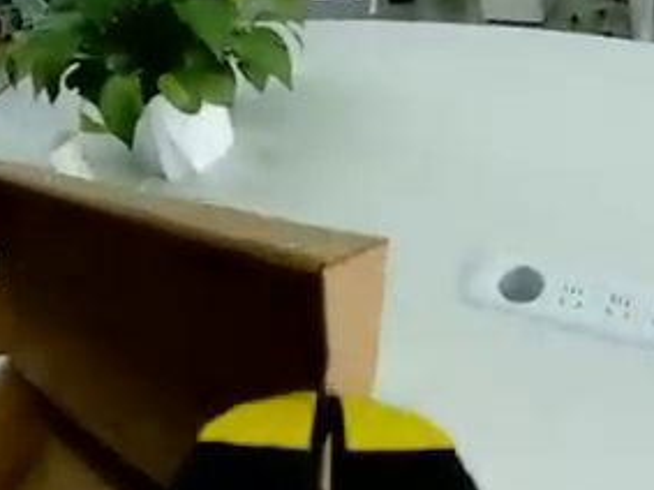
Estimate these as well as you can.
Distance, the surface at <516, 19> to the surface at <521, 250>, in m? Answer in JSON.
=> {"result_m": 2.889}
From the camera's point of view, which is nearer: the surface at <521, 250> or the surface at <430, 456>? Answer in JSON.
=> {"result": "surface at <430, 456>"}
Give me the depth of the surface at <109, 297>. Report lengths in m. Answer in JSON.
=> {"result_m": 0.219}
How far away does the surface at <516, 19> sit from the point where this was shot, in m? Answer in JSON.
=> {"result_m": 2.703}
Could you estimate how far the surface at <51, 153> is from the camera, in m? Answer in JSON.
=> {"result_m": 0.616}
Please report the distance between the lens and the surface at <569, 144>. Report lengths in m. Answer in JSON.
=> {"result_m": 0.511}
